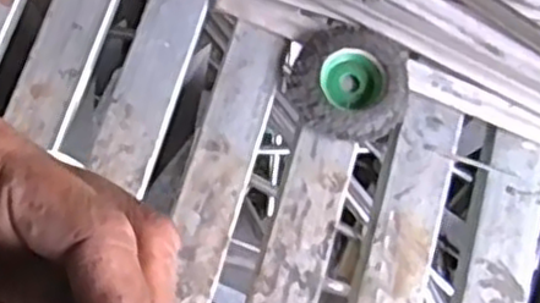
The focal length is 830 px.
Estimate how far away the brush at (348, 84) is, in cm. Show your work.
Edges: (286, 84), (408, 84)
Actual span parallel to the image plane ~ 10.0 cm
Span in pixels = 408 - 286 = 122 px
Distance = focal length * actual span / span in pixels = 830 * 10.0 / 122 = 68.0 cm
